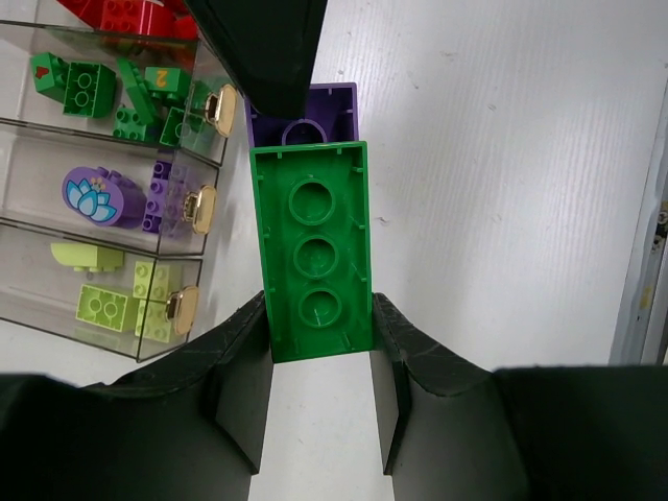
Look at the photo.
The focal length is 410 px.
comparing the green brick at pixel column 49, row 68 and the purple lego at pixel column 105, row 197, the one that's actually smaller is the green brick.
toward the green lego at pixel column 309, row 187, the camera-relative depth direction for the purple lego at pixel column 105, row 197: closer
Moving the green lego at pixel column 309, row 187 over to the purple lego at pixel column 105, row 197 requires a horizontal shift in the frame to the left.
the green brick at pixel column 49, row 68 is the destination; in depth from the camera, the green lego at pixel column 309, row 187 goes farther
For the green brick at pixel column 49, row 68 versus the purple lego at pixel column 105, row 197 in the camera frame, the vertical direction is up.
